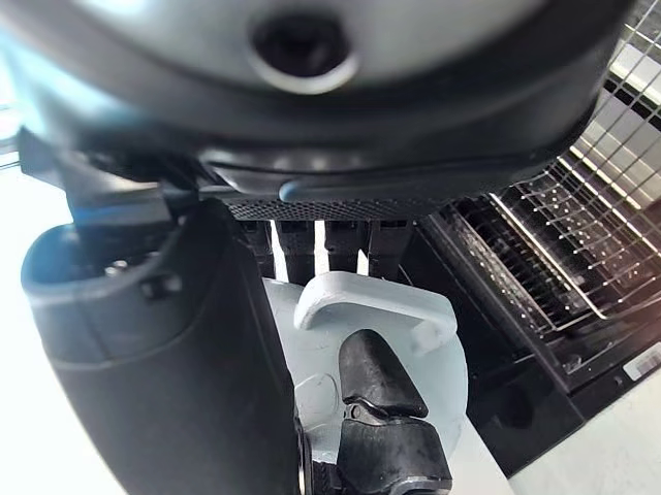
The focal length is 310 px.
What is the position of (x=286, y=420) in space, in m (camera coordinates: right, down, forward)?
(-0.010, 0.037, 0.072)

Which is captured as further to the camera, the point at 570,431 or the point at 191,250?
the point at 570,431

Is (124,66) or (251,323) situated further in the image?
(251,323)

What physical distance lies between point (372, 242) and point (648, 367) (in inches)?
12.45

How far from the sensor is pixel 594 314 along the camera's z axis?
0.302 m

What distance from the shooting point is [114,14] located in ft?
0.120

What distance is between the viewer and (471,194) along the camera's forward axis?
64mm

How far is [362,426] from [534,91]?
8.1 cm

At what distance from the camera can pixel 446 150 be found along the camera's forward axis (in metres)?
0.053

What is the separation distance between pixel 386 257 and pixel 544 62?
80 millimetres

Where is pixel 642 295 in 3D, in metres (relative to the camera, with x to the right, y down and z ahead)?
(0.313, 0.037, 0.306)

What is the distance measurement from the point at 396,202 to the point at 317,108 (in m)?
0.032

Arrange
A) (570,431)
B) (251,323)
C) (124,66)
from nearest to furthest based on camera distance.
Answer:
(124,66), (251,323), (570,431)

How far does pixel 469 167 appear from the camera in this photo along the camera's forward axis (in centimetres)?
5.6

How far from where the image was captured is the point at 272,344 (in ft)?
0.220

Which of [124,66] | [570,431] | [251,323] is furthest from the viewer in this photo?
[570,431]

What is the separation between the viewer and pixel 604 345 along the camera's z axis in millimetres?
281

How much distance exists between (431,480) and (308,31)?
0.297 feet

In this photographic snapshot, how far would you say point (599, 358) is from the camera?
0.274m

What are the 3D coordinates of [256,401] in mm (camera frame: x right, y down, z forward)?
(-14, 28, 62)

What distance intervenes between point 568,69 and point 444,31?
0.82 inches

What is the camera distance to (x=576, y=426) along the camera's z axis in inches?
9.83

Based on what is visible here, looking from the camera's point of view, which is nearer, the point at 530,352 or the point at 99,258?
the point at 99,258
